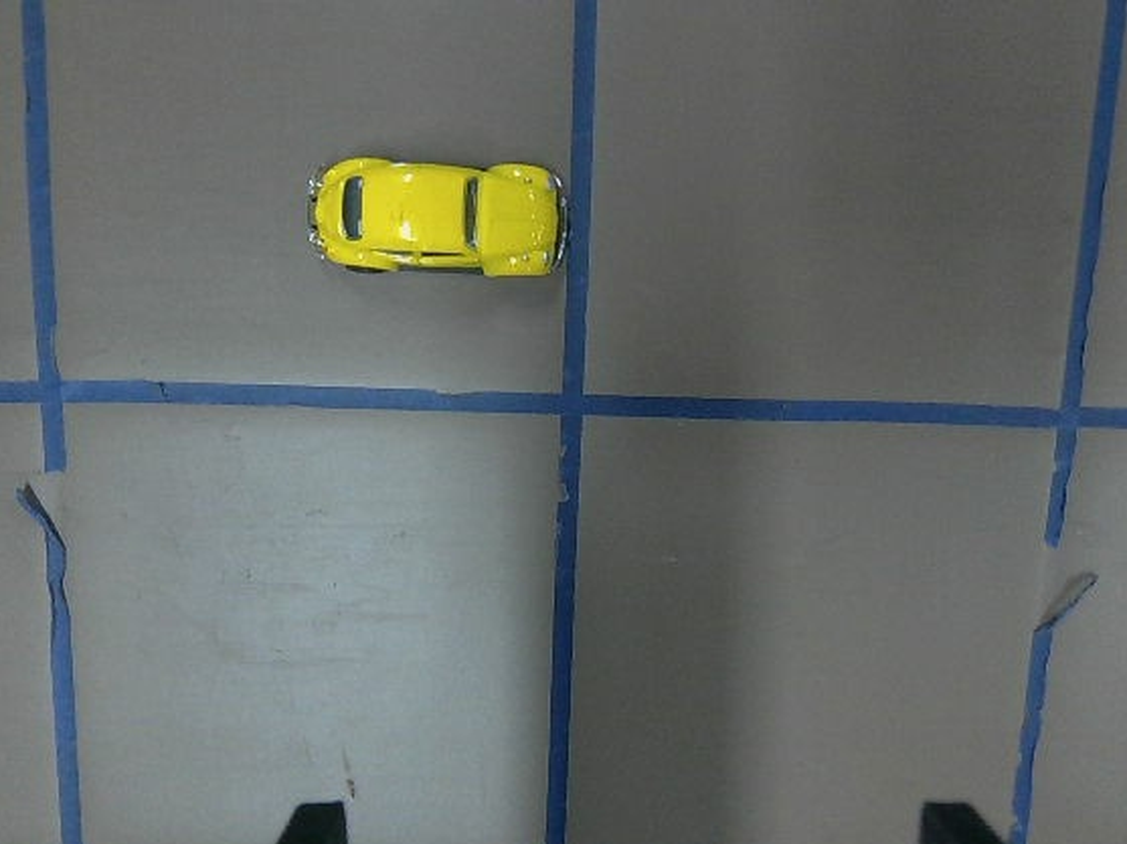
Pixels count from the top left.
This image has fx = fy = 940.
Q: Give me the width of the yellow beetle car, please. Measure in inches.
A: 1.7
Q: Looking at this photo, what's the depth of the yellow beetle car, in inches?
A: 15.8
Q: Tell me the actual length of the yellow beetle car. Measure in inches.
A: 4.5
